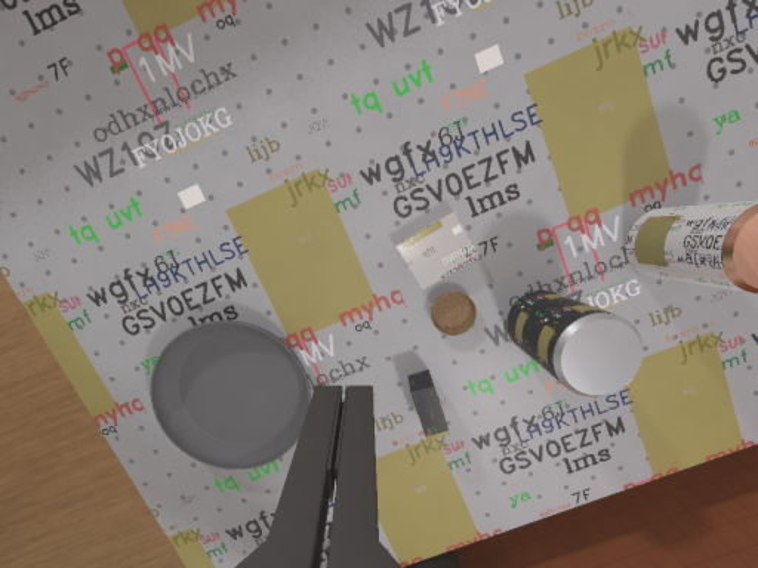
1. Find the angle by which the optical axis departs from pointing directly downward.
About 10 deg
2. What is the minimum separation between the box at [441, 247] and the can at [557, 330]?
About 3 inches
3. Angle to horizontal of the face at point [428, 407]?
About 0 deg
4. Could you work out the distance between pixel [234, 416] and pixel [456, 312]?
About 12 inches
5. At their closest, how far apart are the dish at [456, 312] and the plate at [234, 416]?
About 6 inches
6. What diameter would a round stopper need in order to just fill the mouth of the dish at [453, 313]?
About 2 inches
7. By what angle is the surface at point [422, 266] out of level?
About 0 deg
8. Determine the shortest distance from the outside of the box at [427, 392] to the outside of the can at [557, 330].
About 4 inches
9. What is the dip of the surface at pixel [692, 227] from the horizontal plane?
About 90 deg
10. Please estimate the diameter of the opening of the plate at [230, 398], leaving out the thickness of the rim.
About 7 inches
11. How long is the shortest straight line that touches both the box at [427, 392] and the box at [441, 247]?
About 4 inches
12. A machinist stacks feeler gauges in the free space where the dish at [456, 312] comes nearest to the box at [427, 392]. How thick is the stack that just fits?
About 2 inches
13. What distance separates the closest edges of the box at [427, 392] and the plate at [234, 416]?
About 4 inches
